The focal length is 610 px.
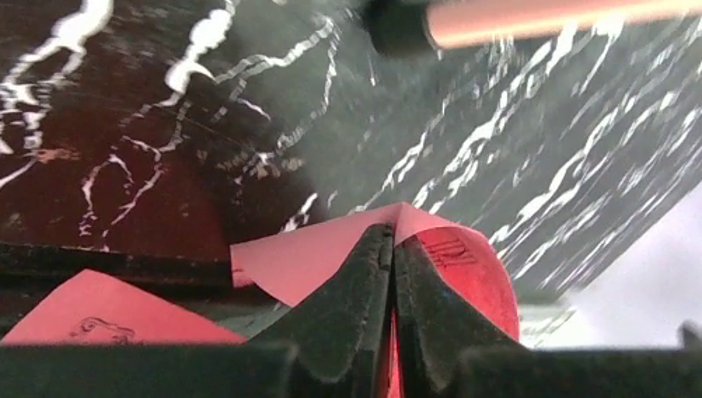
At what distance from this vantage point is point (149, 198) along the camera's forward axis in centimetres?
21.4

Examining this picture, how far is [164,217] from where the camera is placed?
0.225 meters

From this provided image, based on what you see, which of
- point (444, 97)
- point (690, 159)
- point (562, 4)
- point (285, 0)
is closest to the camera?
point (562, 4)

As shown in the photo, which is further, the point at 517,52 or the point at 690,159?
the point at 690,159

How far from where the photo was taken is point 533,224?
45.9 cm

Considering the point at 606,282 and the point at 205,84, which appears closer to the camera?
the point at 205,84

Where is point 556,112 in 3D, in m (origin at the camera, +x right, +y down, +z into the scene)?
(0.119, -0.050, 0.338)

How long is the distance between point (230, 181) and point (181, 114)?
0.042m

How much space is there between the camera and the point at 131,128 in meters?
0.187

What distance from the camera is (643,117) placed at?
423 mm

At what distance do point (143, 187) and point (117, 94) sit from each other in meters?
0.042

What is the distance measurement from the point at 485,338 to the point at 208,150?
0.491 ft

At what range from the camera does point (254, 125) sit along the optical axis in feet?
0.703

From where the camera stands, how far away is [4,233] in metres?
0.191

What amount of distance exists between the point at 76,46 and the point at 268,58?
0.057 metres

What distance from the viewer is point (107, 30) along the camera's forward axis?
0.159 m

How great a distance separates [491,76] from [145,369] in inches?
10.15

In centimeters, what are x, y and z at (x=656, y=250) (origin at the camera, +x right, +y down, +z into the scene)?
(38.9, 6.5, 74.3)

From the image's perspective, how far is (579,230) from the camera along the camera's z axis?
550 millimetres

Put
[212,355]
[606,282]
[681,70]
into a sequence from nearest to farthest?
1. [212,355]
2. [681,70]
3. [606,282]

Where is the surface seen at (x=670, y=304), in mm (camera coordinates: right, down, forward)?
(396, 131, 724)

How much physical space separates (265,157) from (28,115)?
0.084 m

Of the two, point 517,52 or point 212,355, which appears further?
point 517,52
